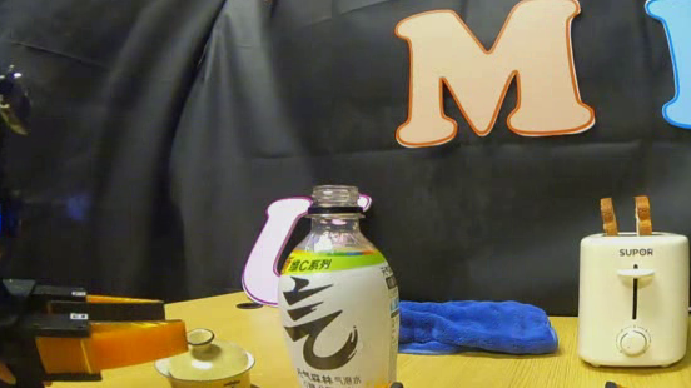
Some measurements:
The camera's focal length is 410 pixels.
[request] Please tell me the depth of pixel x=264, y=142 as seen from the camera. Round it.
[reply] 103 cm.
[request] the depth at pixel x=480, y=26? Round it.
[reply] 71 cm.
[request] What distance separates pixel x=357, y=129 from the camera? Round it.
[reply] 86 cm.
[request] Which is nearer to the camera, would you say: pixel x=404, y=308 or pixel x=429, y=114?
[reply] Pixel x=404, y=308.
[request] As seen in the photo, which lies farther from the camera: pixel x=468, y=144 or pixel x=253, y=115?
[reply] Pixel x=253, y=115.
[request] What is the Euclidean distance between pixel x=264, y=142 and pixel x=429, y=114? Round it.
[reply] 46 cm.
